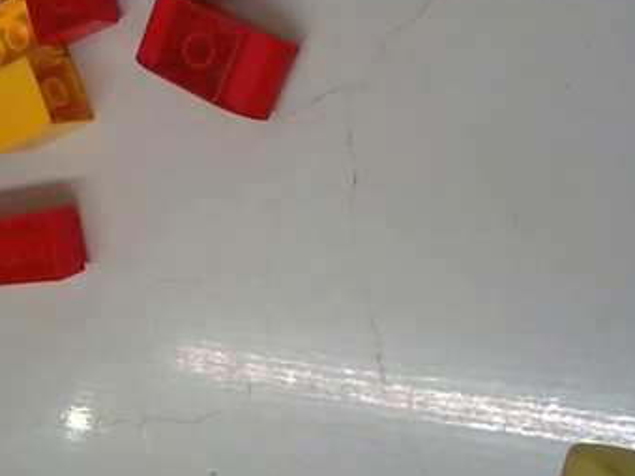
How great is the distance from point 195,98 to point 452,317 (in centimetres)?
13.5

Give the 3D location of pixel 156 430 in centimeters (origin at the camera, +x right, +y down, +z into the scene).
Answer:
(-7.7, 9.1, 34.5)

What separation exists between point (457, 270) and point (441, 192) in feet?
0.10

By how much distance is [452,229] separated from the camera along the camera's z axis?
0.28m

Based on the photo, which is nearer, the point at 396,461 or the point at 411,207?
the point at 411,207

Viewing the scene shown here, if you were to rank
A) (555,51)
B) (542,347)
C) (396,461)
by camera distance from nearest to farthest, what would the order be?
1. (555,51)
2. (542,347)
3. (396,461)

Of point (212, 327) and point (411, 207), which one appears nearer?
point (411, 207)

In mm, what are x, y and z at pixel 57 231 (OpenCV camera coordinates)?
(-117, -3, 318)

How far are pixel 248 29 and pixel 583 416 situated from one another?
185 mm

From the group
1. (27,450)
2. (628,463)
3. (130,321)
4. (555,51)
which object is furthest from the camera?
(27,450)

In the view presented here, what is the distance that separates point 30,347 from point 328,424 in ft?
0.52

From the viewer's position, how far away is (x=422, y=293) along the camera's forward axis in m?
0.29

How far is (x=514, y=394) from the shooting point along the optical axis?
0.29 metres

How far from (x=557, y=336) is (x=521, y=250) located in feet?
0.11

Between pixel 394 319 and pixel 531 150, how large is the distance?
8.1 cm

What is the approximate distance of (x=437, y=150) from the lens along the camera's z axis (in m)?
0.28

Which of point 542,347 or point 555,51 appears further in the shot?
point 542,347

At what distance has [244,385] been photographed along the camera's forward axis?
0.32 metres

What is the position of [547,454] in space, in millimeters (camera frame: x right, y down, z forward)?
(83, 79, 289)

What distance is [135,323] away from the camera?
33.6 centimetres

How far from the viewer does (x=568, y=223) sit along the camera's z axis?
0.27 meters

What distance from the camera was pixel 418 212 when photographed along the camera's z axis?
0.28 m

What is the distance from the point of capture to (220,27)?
0.27 meters
